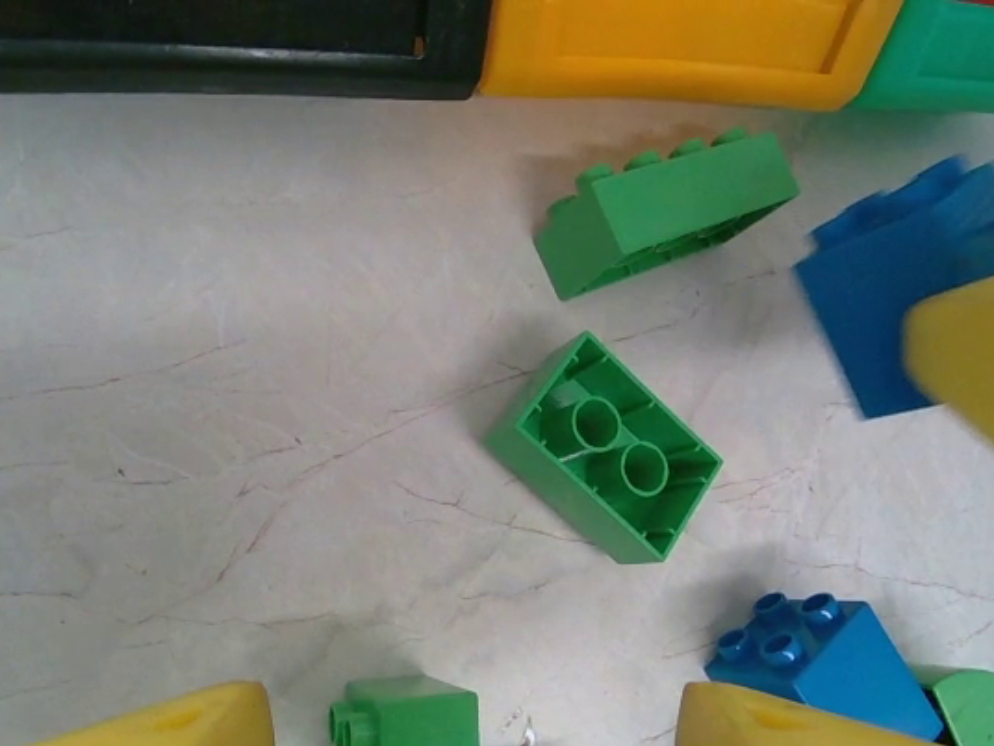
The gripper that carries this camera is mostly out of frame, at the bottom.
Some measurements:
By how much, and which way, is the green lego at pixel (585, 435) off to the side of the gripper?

right by 2.7 centimetres

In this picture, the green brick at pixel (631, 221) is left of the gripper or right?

right

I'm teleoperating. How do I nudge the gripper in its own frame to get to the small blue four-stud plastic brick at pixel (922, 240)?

right by 8.7 centimetres, up by 4.7 centimetres, forward by 7.4 centimetres

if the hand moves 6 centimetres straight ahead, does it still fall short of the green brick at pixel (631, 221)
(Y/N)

Y

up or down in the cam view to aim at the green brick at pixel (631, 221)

up

